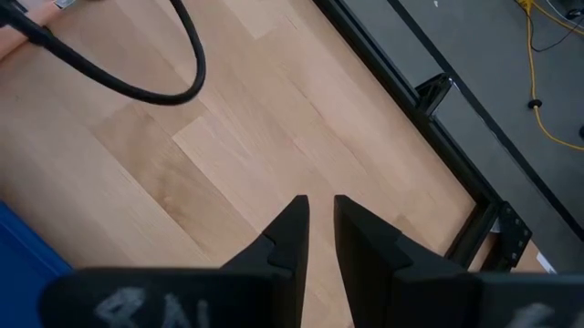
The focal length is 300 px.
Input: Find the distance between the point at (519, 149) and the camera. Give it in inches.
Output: 55.3
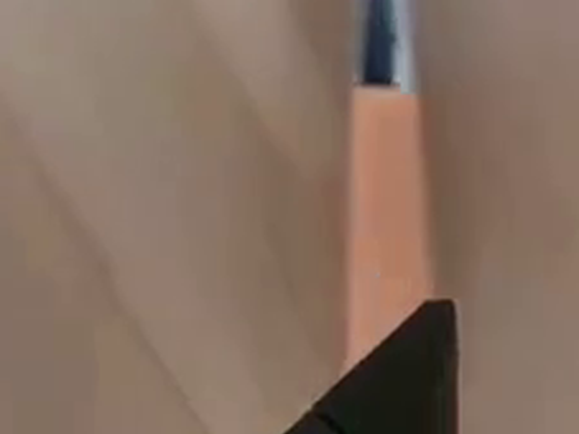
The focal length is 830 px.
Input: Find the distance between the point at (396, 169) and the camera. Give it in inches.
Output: 4.8
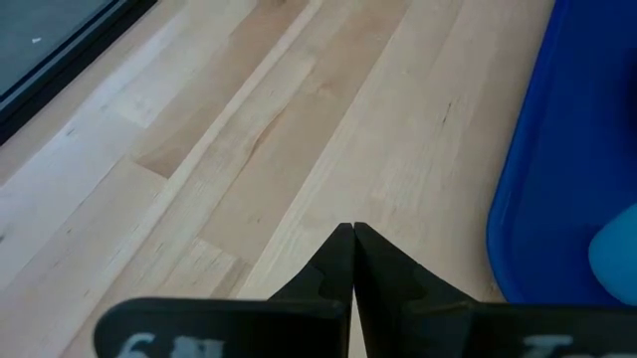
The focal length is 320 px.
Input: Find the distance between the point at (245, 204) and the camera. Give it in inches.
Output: 9.1
